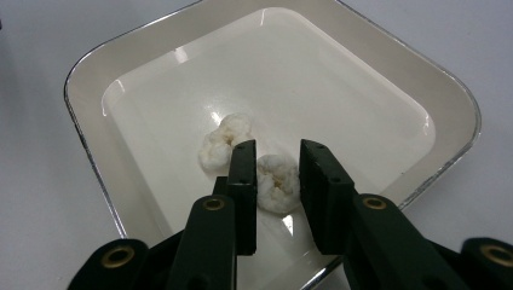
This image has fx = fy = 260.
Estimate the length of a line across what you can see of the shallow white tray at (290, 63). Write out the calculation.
Real span ≈ 16.6 cm
Opposite edges: (83, 137), (457, 79)
Apparent span = √((457 − 83)² + (137 − 79)²) = 378 px
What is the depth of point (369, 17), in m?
0.171
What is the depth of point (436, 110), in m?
0.124
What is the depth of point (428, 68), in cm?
12.3
